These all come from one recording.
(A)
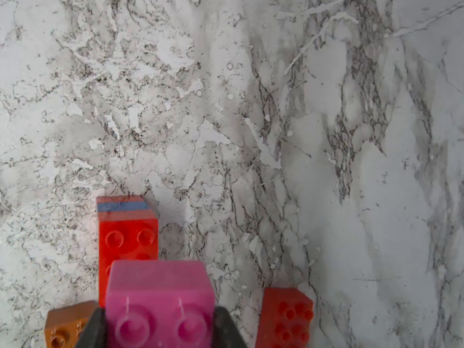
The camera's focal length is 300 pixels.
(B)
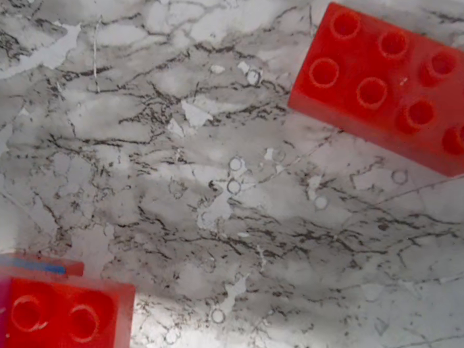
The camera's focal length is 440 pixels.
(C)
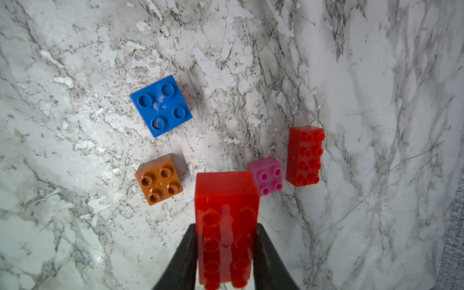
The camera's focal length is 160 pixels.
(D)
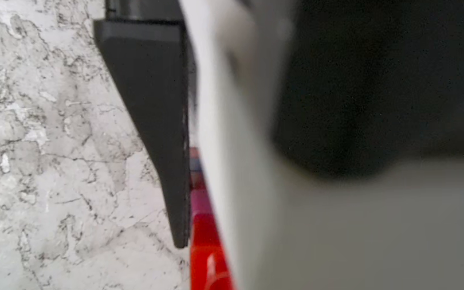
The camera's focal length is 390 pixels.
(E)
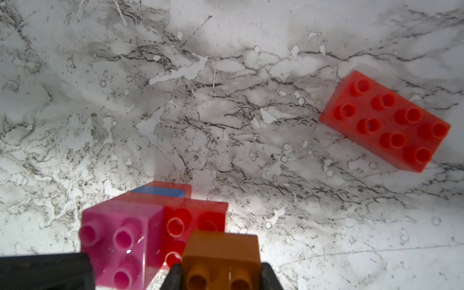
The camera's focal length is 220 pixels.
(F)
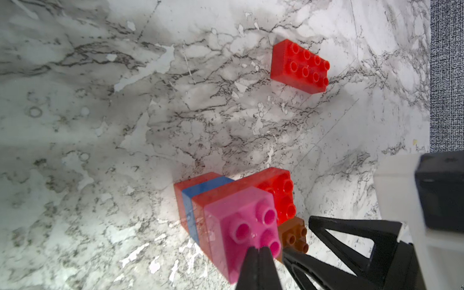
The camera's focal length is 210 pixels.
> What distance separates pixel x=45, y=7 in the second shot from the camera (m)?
0.189 m
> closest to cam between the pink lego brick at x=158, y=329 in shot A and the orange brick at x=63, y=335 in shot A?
the pink lego brick
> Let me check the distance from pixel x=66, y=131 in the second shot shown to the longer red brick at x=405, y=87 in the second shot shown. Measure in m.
0.130 m
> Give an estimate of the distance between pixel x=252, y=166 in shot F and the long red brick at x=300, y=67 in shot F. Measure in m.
0.095 m
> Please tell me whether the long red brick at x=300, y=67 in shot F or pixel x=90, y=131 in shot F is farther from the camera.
the long red brick at x=300, y=67 in shot F
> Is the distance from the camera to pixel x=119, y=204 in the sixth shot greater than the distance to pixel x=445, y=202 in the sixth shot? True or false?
true
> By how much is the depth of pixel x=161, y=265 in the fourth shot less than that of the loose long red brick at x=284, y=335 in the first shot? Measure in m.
0.079 m
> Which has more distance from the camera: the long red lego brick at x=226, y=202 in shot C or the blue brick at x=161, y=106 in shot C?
the blue brick
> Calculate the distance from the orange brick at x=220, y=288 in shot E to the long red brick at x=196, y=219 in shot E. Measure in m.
0.037 m
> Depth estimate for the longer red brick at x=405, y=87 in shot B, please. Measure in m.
0.160 m
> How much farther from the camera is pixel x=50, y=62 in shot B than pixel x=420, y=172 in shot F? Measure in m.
0.101 m
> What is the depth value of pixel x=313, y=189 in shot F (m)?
0.234 m
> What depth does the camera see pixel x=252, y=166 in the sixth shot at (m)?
0.189 m
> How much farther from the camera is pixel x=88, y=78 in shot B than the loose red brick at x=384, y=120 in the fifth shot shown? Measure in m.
0.040 m
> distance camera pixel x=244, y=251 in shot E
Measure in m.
0.088 m
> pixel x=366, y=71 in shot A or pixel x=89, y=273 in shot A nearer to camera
pixel x=89, y=273 in shot A
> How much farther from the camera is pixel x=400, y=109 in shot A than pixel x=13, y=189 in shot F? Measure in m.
0.199 m
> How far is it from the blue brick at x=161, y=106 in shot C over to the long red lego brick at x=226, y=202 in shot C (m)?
0.076 m
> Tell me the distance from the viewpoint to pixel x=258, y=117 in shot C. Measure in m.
0.183 m
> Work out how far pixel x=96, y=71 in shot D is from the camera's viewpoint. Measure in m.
0.159 m
